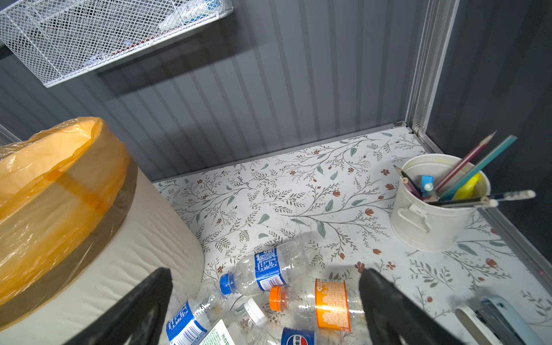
the bottle @ (265, 270) approach-axis distance ahead of gripper: 0.147 m
